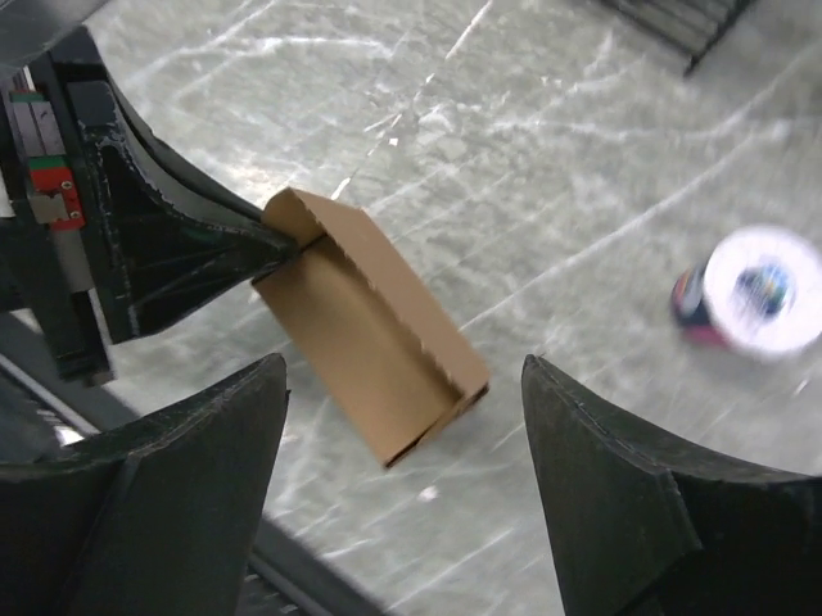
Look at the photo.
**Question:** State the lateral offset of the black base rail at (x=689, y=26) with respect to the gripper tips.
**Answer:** right by 0.206 m

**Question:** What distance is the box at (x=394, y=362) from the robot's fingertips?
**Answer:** 0.087 m

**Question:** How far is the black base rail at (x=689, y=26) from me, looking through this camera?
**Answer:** 0.378 m

